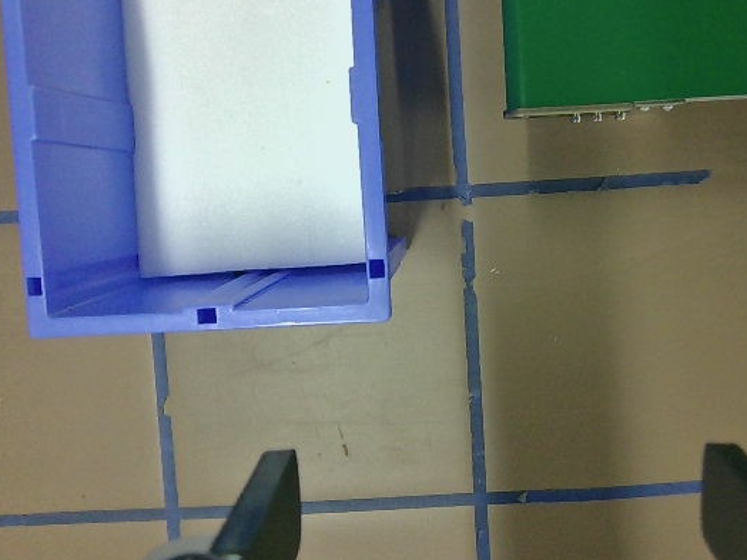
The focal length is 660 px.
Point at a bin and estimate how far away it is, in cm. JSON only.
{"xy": [377, 168], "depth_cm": 35.6}
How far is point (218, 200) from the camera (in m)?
0.46
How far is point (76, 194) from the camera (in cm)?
39.3
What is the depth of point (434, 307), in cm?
49.8
